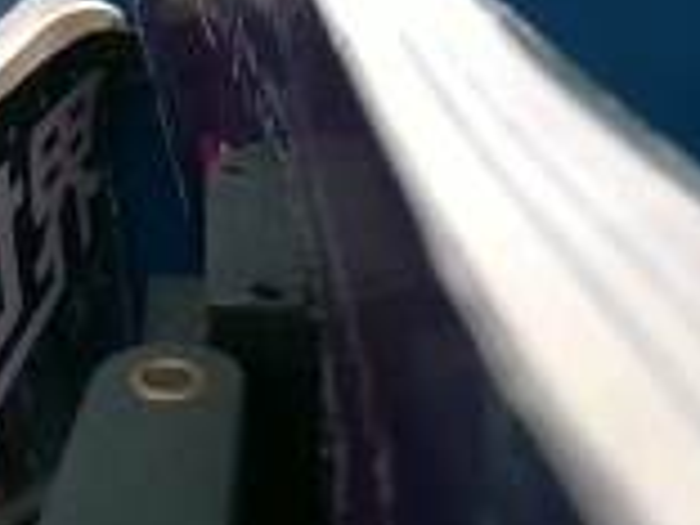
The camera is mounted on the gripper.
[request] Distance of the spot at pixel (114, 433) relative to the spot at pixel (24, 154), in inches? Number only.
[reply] 5
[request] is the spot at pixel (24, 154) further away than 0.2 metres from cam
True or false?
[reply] False.
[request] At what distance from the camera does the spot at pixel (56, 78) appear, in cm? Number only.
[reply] 18
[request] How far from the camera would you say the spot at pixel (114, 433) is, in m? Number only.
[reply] 0.07
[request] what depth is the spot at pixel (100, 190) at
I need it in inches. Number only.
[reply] 8
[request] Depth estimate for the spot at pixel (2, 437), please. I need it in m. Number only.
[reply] 0.17
